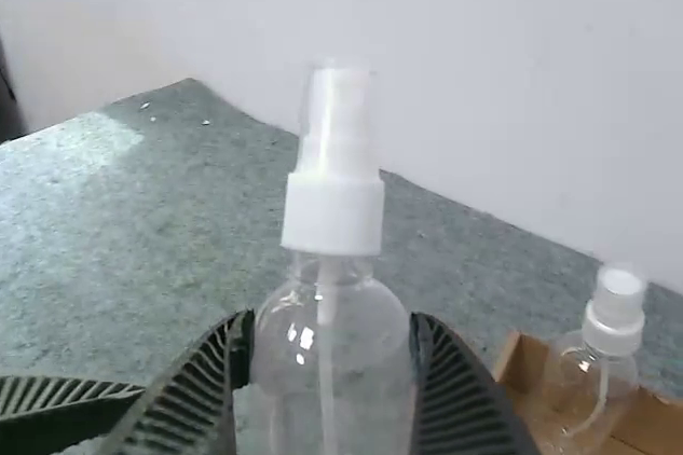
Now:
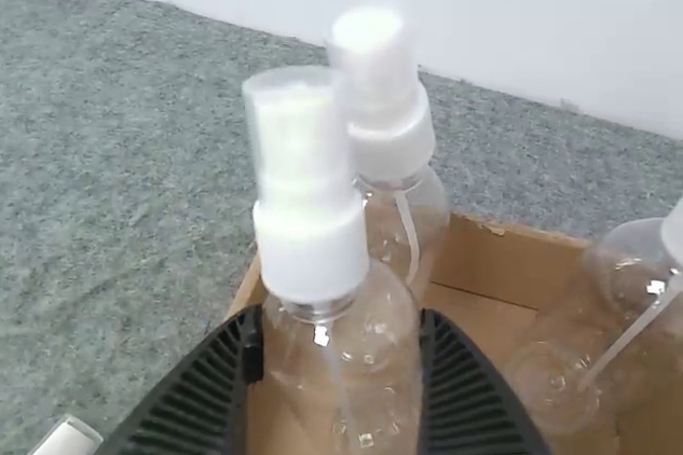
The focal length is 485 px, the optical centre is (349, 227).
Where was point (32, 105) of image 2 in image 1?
hidden
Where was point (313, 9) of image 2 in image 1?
[520, 191]
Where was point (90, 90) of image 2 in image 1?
hidden
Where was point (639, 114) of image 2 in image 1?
out of view
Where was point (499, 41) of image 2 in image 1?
[670, 242]
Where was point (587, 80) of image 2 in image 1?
out of view
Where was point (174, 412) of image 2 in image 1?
on the gripper
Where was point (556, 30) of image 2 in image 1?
out of view
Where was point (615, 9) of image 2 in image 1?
out of view
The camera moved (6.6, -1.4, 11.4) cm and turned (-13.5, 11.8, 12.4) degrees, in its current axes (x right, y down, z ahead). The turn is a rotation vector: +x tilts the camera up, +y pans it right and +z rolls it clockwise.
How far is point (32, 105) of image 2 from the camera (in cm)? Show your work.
Match in image 1: hidden, so can't triangulate
Estimated depth ≈ 27.9 cm
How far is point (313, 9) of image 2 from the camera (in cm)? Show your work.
Match in image 1: (520, 191)
Lens distortion: small
With the camera's turn undone = (520, 191) rotated by (13.5, -11.8, -12.4) degrees = (396, 51)
Disparity in x = 396 - 313 = 83 px
Pixels from centre = 396 - 349 = 47 px
Depth = (focal length × move right - pixels from centre × move ahead) / disparity = (485 × 6.6 - 47 × 11.4) / 83 = (3201 - 535.8) / 83 = 2665.2 / 83 = 32.1 cm
